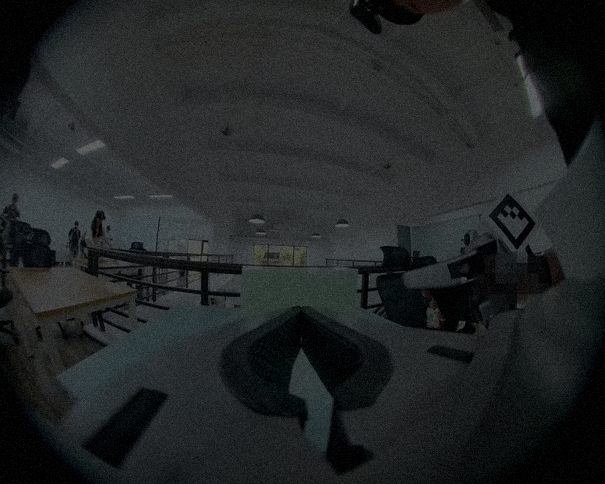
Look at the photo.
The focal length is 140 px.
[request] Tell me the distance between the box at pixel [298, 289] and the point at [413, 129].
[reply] 3.97 metres
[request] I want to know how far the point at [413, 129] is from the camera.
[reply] 2.15 metres
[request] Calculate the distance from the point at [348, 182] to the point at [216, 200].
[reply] 4.78 metres
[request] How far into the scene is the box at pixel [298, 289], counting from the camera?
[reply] 0.25 metres
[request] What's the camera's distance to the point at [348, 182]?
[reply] 4.84 metres
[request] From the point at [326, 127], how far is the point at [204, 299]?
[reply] 3.64 metres
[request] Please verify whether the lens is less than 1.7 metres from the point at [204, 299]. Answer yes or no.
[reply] Yes
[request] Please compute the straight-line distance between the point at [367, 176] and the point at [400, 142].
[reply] 1.83 metres
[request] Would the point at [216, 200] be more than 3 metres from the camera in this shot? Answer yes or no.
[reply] Yes
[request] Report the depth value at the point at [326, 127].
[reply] 2.65 metres
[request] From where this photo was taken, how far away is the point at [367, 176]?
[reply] 4.37 metres
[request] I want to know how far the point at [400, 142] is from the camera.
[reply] 2.55 metres
